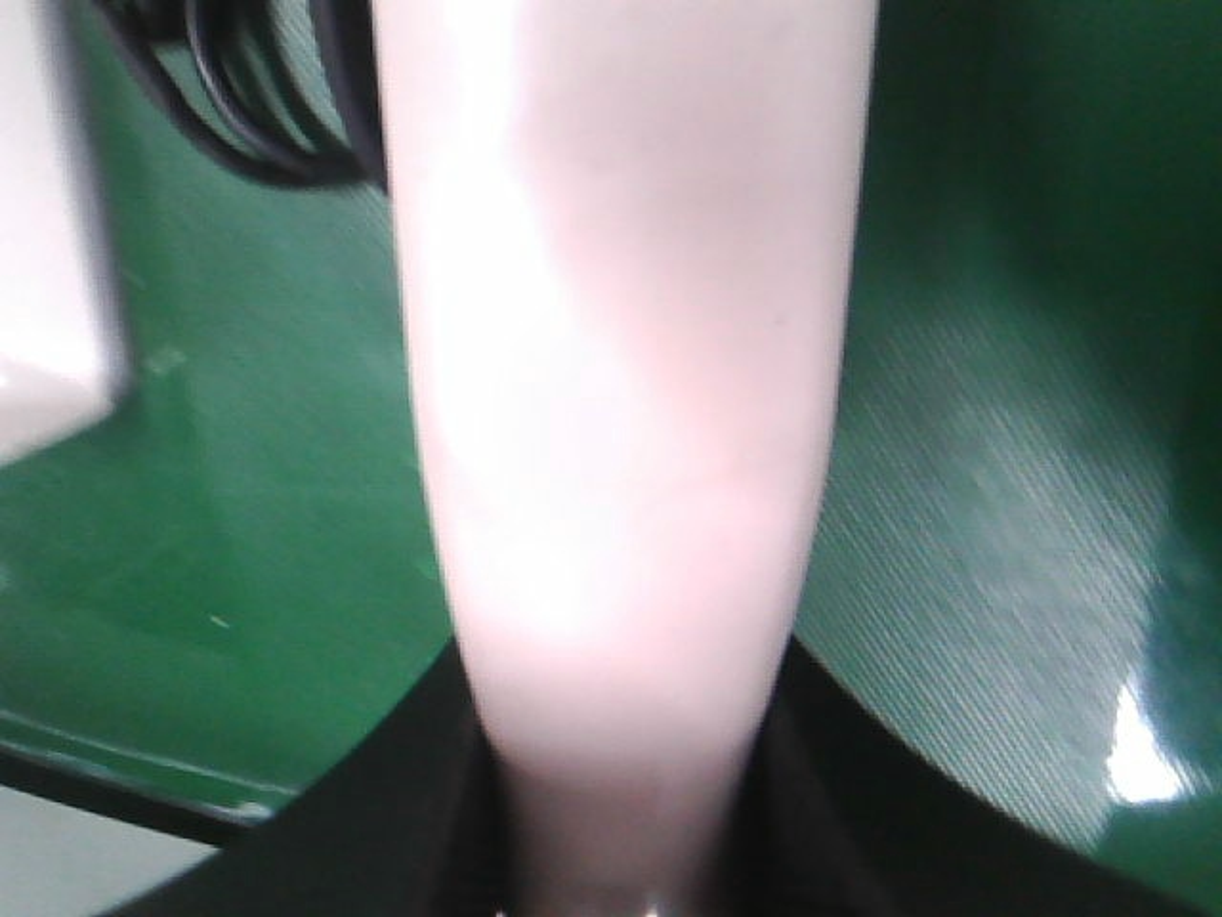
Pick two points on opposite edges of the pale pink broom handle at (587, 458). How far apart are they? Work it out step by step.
Physical size ≈ 3.9 cm
Edge pixels: (421, 458), (827, 458)
Size in the image = 827 - 421 = 406 px
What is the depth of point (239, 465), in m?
0.174
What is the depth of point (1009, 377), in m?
0.142
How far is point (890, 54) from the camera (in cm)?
12.8
